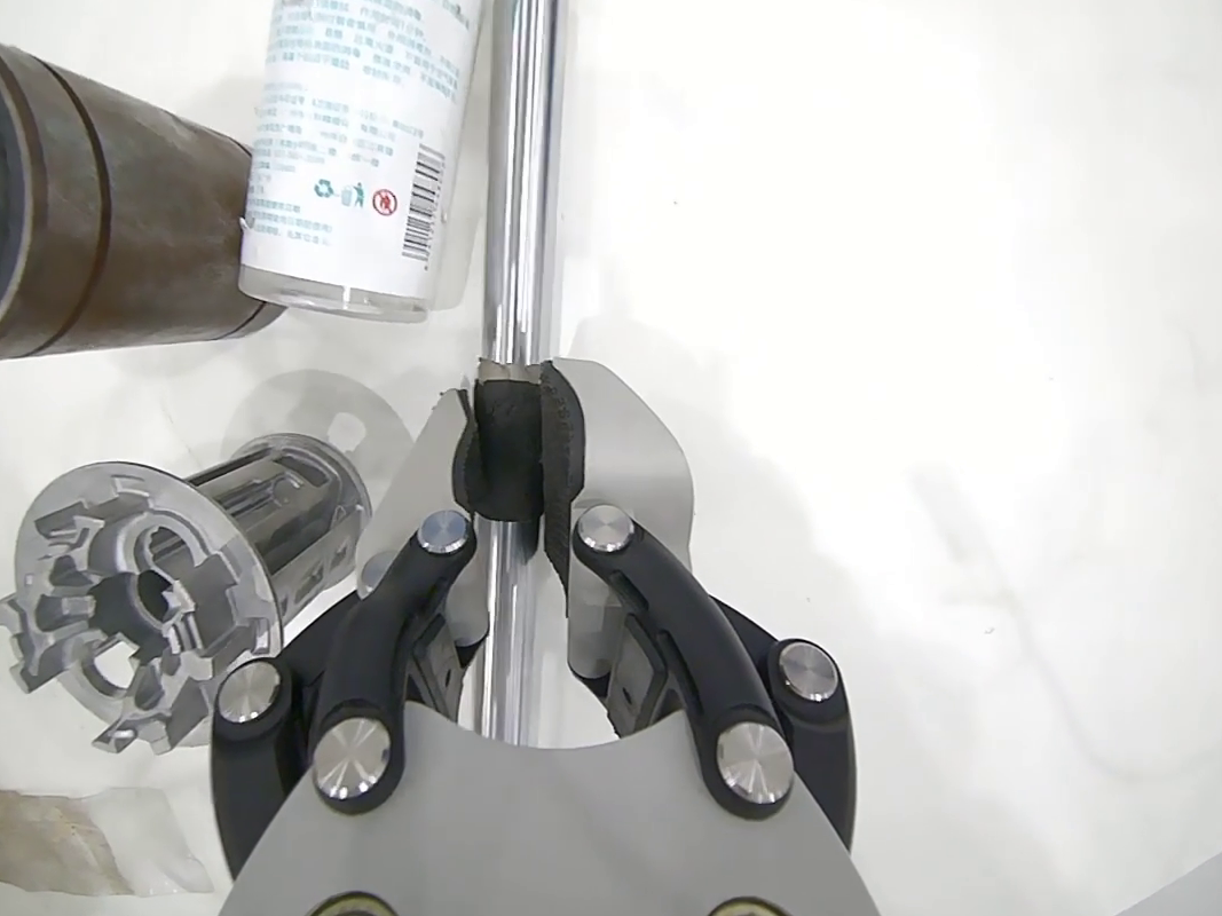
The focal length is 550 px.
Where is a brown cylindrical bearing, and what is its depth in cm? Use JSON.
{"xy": [48, 213], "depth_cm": 7.9}
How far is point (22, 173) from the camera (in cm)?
7.6
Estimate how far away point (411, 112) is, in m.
0.109
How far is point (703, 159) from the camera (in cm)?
14.2
